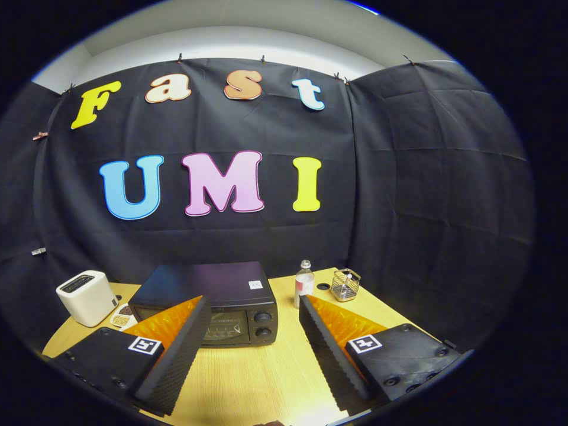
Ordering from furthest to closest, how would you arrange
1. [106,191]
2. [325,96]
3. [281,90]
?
[325,96], [281,90], [106,191]

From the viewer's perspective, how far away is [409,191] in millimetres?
904

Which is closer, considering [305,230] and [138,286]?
[138,286]

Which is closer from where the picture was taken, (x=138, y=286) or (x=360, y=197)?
(x=138, y=286)

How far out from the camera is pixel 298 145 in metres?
0.981

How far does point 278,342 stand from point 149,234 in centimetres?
73.5

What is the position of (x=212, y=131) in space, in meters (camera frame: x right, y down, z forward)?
(-0.320, -0.447, 0.797)

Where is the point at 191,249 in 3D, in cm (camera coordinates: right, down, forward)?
(-42.3, 19.6, 80.6)

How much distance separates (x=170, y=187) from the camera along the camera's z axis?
74.7cm

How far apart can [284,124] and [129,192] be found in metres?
0.871

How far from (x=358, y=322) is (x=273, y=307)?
1.029ft

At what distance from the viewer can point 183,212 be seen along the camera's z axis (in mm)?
781

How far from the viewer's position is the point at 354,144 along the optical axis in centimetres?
114.6

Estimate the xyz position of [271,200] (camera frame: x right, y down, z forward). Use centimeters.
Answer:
(-6.1, -6.8, 94.6)

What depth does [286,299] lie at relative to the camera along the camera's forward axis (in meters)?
0.636

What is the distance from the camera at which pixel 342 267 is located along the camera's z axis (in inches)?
47.13

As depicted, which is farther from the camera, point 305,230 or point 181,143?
point 305,230

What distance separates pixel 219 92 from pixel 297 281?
3.468 feet

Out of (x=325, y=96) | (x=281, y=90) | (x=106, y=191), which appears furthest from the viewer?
(x=325, y=96)

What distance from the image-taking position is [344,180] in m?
1.124

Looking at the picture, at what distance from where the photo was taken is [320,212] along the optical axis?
107.1 centimetres

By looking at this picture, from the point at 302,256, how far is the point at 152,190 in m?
0.856

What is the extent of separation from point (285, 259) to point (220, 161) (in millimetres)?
654
